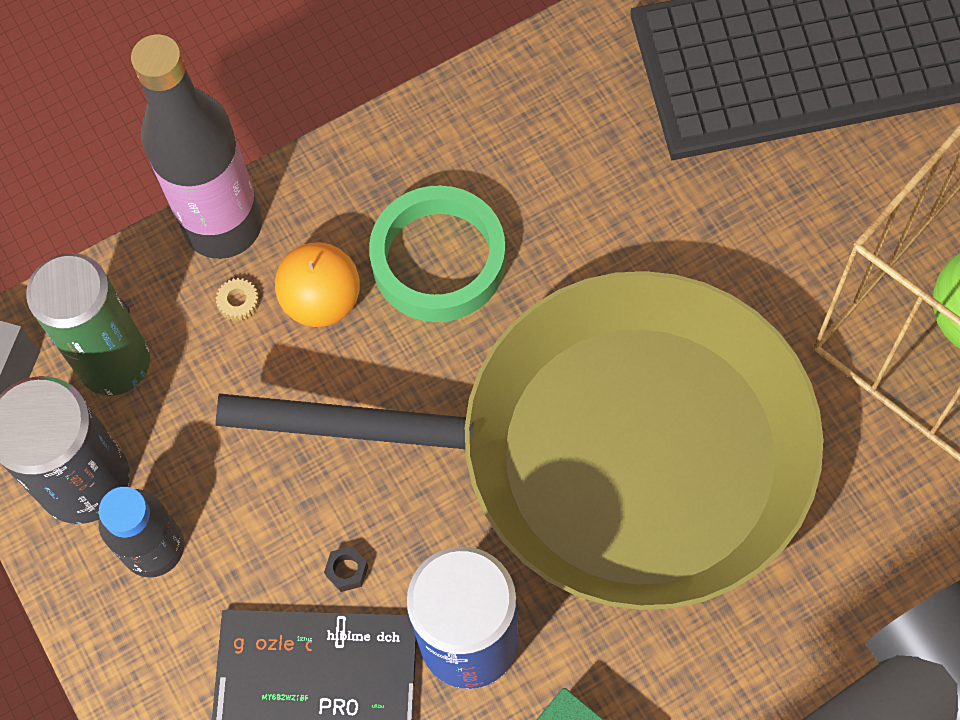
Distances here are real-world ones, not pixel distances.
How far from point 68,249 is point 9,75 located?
0.930 ft

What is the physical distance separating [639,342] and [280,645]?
1.077 ft

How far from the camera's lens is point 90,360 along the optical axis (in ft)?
3.708

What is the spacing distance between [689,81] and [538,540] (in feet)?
1.220

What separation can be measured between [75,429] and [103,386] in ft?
0.392

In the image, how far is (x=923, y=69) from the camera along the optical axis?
1.257 metres

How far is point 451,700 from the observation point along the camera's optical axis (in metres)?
1.110

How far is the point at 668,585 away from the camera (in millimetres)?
1122

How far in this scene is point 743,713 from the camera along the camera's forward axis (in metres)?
1.100

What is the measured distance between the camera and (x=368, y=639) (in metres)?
1.116

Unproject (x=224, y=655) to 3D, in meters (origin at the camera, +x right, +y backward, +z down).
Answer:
(-0.170, -1.115, 0.196)

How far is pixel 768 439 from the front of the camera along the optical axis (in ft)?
3.821

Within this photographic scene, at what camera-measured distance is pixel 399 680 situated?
110.5cm

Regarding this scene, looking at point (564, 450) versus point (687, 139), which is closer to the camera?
point (564, 450)

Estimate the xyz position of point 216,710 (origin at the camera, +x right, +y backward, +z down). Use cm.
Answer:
(-17.3, -110.2, 23.0)

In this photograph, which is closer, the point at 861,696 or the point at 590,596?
the point at 861,696

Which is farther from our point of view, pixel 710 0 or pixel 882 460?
pixel 710 0
